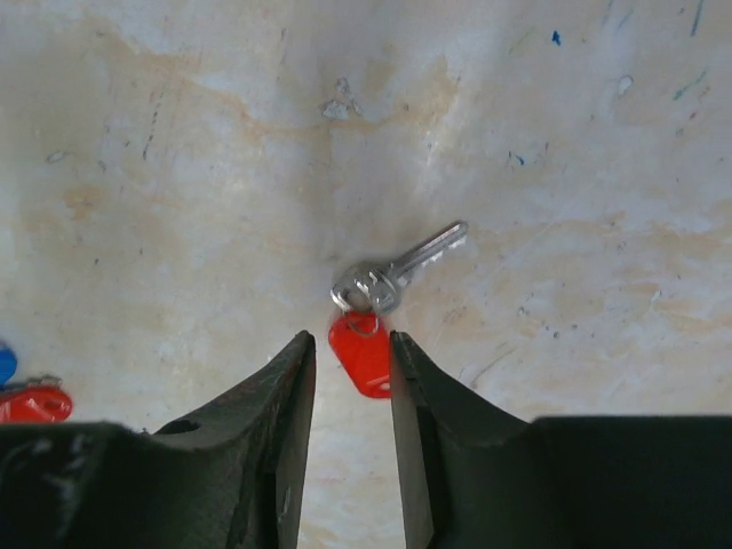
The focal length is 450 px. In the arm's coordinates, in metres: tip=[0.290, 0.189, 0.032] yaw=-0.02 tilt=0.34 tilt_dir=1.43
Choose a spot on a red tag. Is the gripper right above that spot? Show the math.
Red tag: pixel (359, 336)
Spot straight below the gripper: (352, 303)
Error right in the image ≈ 0.003 m
Error up in the image ≈ -0.014 m
Image right, in the arm's axes = (cos(yaw), sin(yaw)) = (cos(-0.02), sin(-0.02)) = (1.000, -0.020)
Image up, in the arm's axes = (-sin(yaw), cos(yaw)) = (0.020, 1.000)
Move = error right × image right + error up × image up = 0.003 × (1.000, -0.020) + (-0.014) × (0.020, 1.000) = (0.003, -0.014) m
Target = tip + move = (0.290, 0.189) + (0.003, -0.014) = (0.293, 0.175) m
Distance to move = √(0.003² + (-0.014)²) = 0.014 m
Lined up (within 0.02 m)? 0.014 < 0.02, so yes
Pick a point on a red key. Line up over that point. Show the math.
Red key: pixel (37, 403)
Spot straight below the gripper: (352, 303)
Error right in the image ≈ -0.132 m
Error up in the image ≈ -0.049 m
Image right, in the arm's axes = (cos(yaw), sin(yaw)) = (cos(-0.02), sin(-0.02)) = (1.000, -0.020)
Image up, in the arm's axes = (-sin(yaw), cos(yaw)) = (0.020, 1.000)
Move = error right × image right + error up × image up = -0.132 × (1.000, -0.020) + (-0.049) × (0.020, 1.000) = (-0.133, -0.046) m
Target = tip + move = (0.290, 0.189) + (-0.133, -0.046) = (0.157, 0.143) m
Distance to move = √((-0.133)² + (-0.046)²) = 0.141 m
Lined up before the move (within 0.02 m)? 0.141 ≥ 0.02, so no
